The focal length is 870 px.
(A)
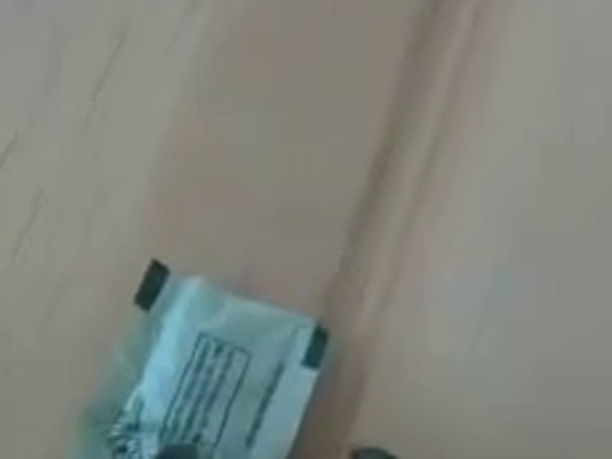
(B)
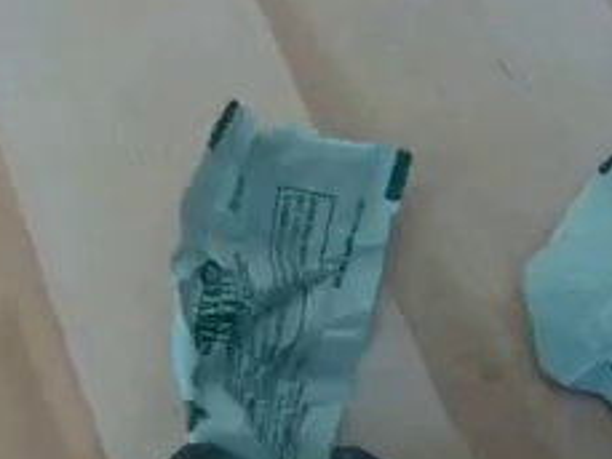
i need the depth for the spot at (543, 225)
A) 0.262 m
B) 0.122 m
B
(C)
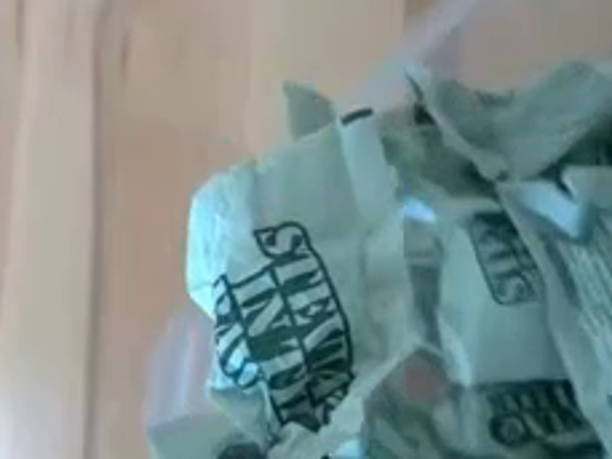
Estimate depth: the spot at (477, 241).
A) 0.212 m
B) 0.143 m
B
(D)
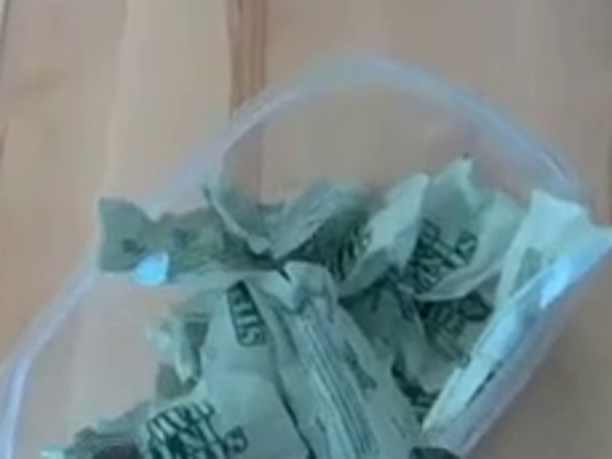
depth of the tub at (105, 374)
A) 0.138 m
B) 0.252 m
B
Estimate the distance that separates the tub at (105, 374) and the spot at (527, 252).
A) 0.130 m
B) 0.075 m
A
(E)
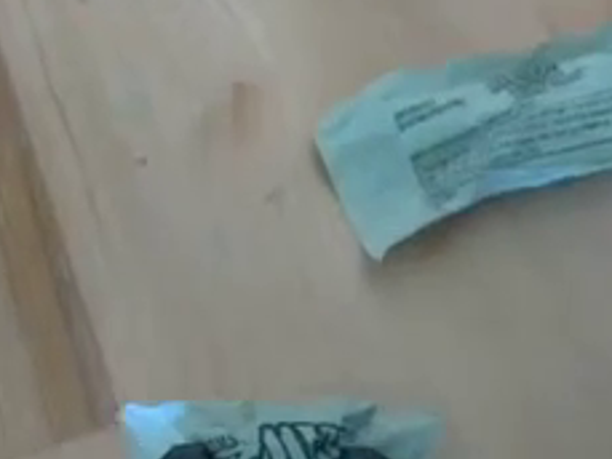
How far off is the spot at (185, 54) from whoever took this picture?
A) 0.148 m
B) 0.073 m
A
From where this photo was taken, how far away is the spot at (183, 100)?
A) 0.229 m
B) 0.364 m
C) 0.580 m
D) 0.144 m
D
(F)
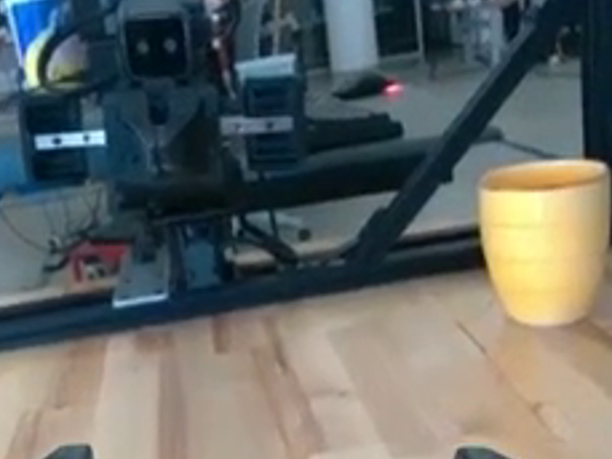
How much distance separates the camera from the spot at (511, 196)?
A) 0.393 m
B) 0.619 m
B
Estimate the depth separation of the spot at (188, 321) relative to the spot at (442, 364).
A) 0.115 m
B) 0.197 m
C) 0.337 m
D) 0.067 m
A
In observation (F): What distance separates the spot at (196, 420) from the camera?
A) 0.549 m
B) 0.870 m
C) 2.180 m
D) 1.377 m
A
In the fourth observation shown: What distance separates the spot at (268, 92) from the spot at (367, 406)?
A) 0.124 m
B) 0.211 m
A
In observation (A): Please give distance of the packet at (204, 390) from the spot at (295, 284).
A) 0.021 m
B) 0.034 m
A
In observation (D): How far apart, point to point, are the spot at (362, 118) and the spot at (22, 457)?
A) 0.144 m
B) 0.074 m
A
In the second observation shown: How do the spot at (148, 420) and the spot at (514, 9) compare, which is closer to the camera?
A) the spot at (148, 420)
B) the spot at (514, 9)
A
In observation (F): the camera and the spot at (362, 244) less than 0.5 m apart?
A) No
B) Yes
A
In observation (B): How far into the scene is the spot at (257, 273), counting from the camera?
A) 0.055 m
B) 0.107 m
B
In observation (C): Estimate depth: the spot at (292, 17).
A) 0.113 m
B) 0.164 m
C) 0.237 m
C
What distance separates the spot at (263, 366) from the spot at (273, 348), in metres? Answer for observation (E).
0.003 m.
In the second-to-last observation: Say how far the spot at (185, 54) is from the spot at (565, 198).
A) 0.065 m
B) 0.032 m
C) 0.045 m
A
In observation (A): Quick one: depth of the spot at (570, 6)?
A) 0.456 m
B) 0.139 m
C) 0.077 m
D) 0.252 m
B
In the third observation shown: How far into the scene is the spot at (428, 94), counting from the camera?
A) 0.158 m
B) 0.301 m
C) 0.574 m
A
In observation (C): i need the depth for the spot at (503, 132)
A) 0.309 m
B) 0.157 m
B
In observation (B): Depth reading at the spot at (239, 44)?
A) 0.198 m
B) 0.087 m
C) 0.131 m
C
